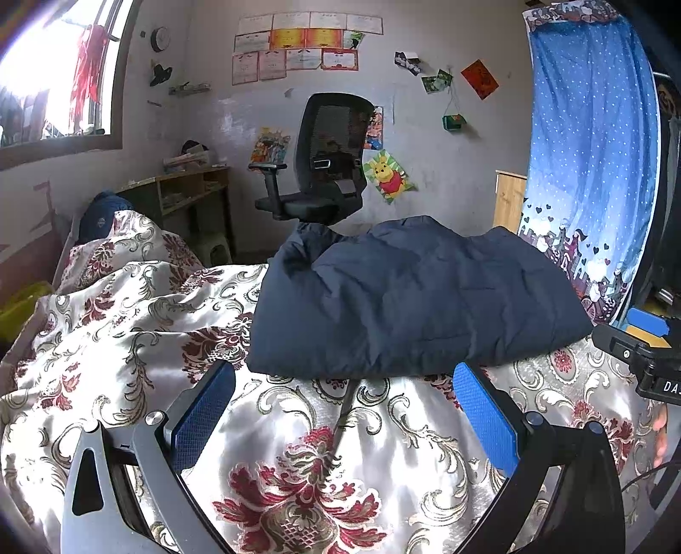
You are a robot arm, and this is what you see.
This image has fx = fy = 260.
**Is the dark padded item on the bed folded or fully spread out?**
The dark padded item is folded.

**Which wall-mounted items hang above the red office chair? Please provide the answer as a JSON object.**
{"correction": "The office chair is black, not red.", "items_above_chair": "rows of paper certificates or sheets"}

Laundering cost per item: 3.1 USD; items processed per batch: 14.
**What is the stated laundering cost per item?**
The stated laundering cost is 3.1 USD per item.

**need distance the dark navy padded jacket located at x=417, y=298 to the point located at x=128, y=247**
Around 67.9 centimeters.

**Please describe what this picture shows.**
The picture shows a bedroom in which a robotic gripper with blue pads is positioned before a dark, padded item lying on a patterned bed, with a chair, a desk, a window and a decorated wall behind it.

